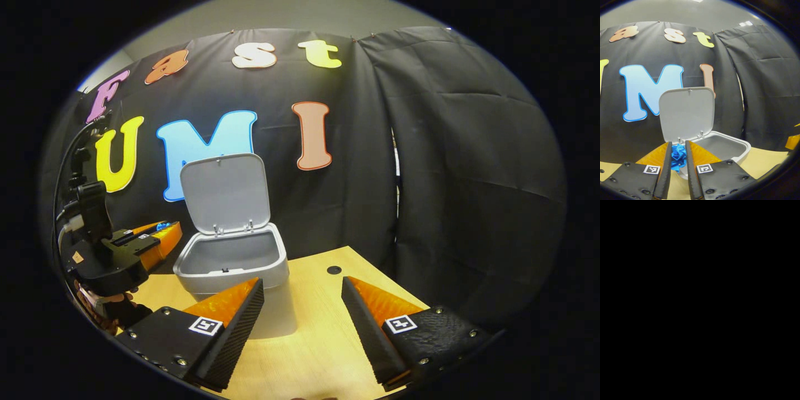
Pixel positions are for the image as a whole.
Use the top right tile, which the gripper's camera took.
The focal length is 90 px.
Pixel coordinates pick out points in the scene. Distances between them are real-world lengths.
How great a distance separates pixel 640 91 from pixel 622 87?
11.4 cm

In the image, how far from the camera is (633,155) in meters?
0.31

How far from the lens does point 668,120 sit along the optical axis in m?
0.26

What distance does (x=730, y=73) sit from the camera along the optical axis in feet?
2.62

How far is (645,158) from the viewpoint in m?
0.06

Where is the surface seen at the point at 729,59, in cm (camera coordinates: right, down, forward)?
(32.9, -45.6, 79.8)

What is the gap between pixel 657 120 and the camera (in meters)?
0.43

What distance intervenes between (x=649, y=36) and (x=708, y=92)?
2.246 ft

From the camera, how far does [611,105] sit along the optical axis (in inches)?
11.23

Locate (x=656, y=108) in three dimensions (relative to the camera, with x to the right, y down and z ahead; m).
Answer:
(-0.230, 0.055, 0.424)

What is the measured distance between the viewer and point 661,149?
3.66 inches

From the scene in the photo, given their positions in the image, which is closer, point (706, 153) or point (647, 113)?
point (706, 153)

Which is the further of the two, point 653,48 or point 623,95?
point 653,48

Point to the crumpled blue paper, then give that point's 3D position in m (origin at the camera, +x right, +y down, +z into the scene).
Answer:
(678, 156), at (-0.025, 0.093, 0.102)

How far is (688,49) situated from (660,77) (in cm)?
42.1

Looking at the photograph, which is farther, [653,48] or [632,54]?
[653,48]

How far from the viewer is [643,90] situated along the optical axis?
1.295 ft

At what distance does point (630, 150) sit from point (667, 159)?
0.49 meters
